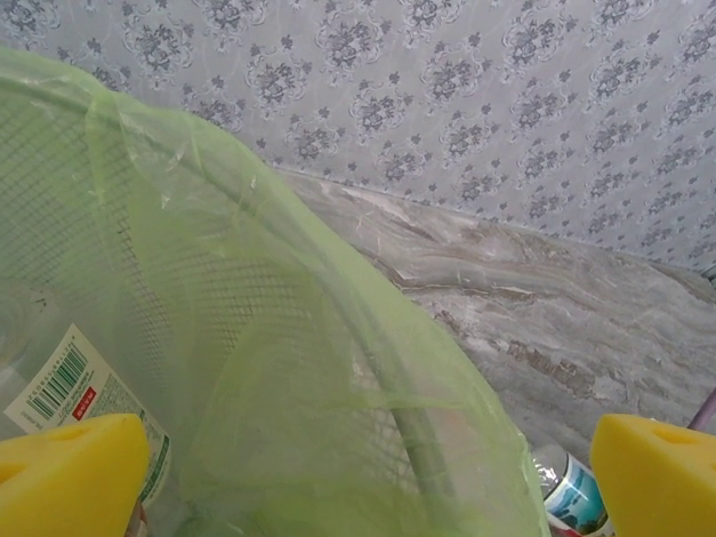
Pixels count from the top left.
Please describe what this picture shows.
The picture shows a mesh bin lined with a translucent green bag and holding an item with a barcode label, beside a marble-patterned surface and a floral-patterned surface, with yellow gripper fingers at the lower edges.
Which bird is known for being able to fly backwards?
The hummingbird.
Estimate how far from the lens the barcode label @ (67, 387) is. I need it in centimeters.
16.9 cm
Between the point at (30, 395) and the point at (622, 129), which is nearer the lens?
the point at (30, 395)
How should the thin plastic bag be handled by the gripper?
The bag should be grasped gently and lifted slowly, as its thin plastic could tear or snag on the mesh.
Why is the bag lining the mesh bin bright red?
The bag lining the mesh bin is not red; it is light green.
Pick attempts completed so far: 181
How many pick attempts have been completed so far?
A total of 181 pick attempts have been completed so far.
